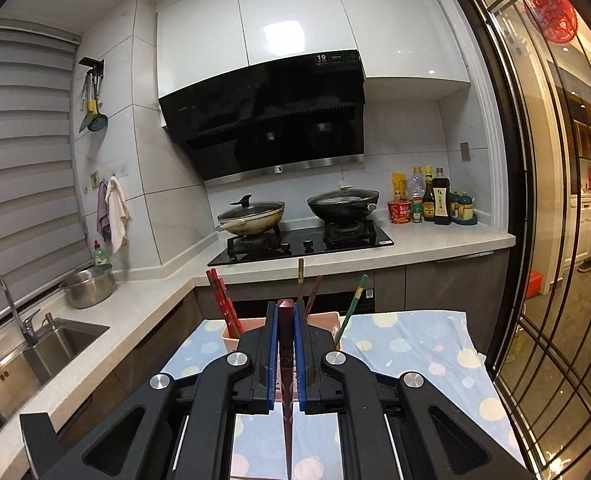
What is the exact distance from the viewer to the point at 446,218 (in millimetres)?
1032

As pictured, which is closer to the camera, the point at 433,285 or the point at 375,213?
the point at 433,285

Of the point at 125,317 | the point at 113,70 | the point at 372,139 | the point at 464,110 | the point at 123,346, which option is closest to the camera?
the point at 123,346

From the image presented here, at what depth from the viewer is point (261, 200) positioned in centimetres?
140.5

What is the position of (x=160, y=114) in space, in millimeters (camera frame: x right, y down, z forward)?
(-633, -600, 956)

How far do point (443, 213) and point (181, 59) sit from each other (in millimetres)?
1425

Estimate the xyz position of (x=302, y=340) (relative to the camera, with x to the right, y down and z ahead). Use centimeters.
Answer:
(0.3, 3.8, 8.9)

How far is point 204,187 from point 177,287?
748 mm

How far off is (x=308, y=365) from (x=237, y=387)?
0.02 m

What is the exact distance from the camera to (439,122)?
1.18 meters

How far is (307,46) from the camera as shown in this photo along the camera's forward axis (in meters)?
0.81

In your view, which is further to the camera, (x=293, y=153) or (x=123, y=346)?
(x=293, y=153)

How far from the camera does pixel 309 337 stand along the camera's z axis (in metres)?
0.09

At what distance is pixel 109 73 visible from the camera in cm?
71.4

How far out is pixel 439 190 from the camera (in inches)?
39.88

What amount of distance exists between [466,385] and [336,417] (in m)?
0.24

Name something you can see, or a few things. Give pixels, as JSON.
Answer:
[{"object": "dark chopstick", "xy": [288, 434]}]

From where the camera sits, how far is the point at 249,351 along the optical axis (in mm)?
82
